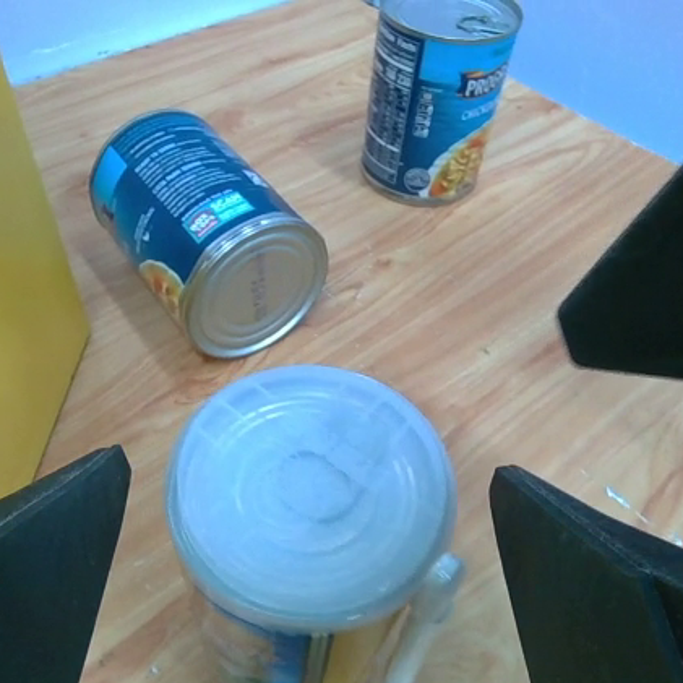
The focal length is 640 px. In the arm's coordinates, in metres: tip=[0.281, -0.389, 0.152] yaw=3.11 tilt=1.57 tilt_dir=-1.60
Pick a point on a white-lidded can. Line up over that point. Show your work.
White-lidded can: at (310, 495)
Where the gripper would land: (308, 474)
Gap right in the image ≈ 0.000 m
Gap up in the image ≈ -0.010 m
Image right, in the arm's axes = (cos(yaw), sin(yaw)) = (cos(3.11), sin(3.11)) = (-1.000, 0.032)
Image up, in the arm's axes = (-sin(yaw), cos(yaw)) = (-0.032, -1.000)
Move = gap right × image right + gap up × image up = 0.000 × (-1.000, 0.032) + (-0.010) × (-0.032, -1.000) = (0.000, 0.010) m
Goal = tip + move = (0.281, -0.389) + (0.000, 0.010) = (0.281, -0.379) m
Length of the move = √(0.000² + 0.010²) = 0.010 m
Lined up before moving (within 0.02 m)? 0.010 < 0.02, so yes
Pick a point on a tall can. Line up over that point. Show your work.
Tall can: at (440, 49)
Where the gripper would land: (308, 474)
Gap right in the image ≈ 0.068 m
Gap up in the image ≈ 0.297 m
Image right, in the arm's axes = (cos(yaw), sin(yaw)) = (cos(3.11), sin(3.11)) = (-1.000, 0.032)
Image up, in the arm's axes = (-sin(yaw), cos(yaw)) = (-0.032, -1.000)
Move = gap right × image right + gap up × image up = 0.068 × (-1.000, 0.032) + 0.297 × (-0.032, -1.000) = (-0.078, -0.295) m
Goal = tip + move = (0.281, -0.389) + (-0.078, -0.295) = (0.203, -0.684) m
Length of the move = √((-0.078)² + (-0.295)²) = 0.305 m
Lined up before moving (within 0.02 m)? 0.305 ≥ 0.02, so no
